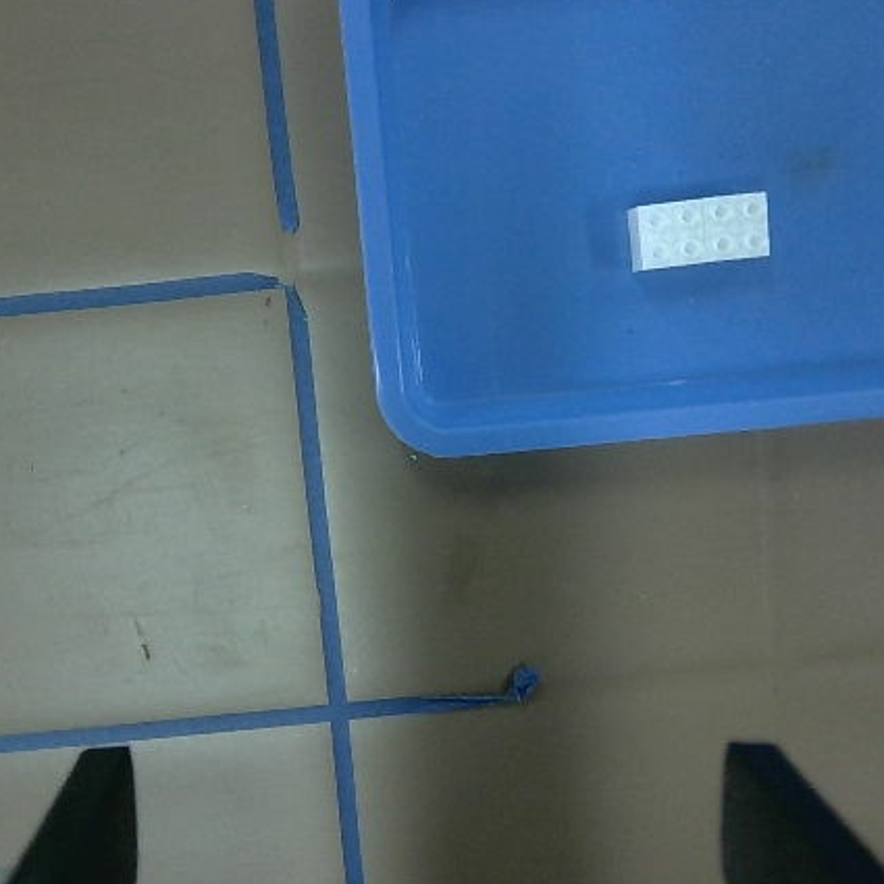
Report the longest visible dimension of the white block. Use cm. Tell me briefly.
Probably 6.7cm.
Let me know whether the white block exceeds 2cm in width. Reply YES or NO.
YES
What's the z-distance of the blue plastic tray from the camera? Use cm. Answer in a sentence.
The camera is 49.6cm from the blue plastic tray.
